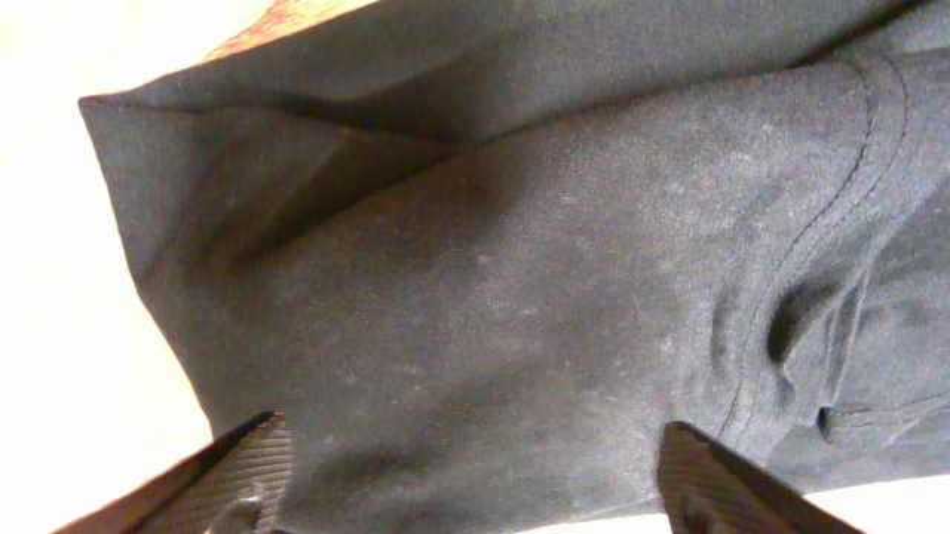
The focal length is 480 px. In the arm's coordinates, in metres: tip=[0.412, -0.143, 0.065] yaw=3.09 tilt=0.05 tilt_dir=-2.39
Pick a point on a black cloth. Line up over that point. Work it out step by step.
Black cloth: at (502, 246)
Going straight down, the gripper lands at: (468, 328)
Gap right in the picture ≈ 0.009 m
Gap up in the picture ≈ 0.023 m
Picture right, in the arm's axes = (cos(yaw), sin(yaw)) = (cos(3.09), sin(3.09)) = (-0.999, 0.052)
Picture up, in the arm's axes = (-sin(yaw), cos(yaw)) = (-0.052, -0.999)
Move = gap right × picture right + gap up × picture up = 0.009 × (-0.999, 0.052) + 0.023 × (-0.052, -0.999) = (-0.010, -0.023) m
New position = tip + move = (0.412, -0.143) + (-0.010, -0.023) = (0.402, -0.166) m
Length of the move = √((-0.010)² + (-0.023)²) = 0.025 m
Already lined up (within 0.02 m)? 0.025 ≥ 0.02, so no
